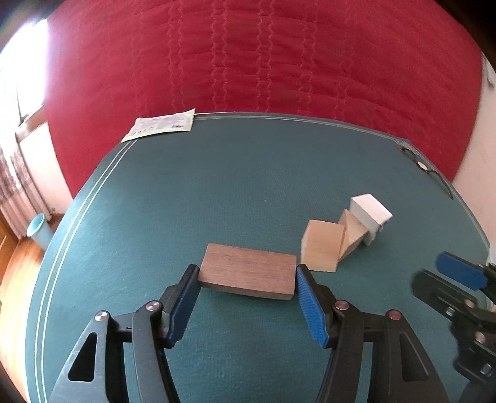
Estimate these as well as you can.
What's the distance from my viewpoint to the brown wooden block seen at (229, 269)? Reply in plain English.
I'd estimate 4.5 inches.

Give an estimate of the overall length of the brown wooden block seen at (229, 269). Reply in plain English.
Probably 2.3 inches.

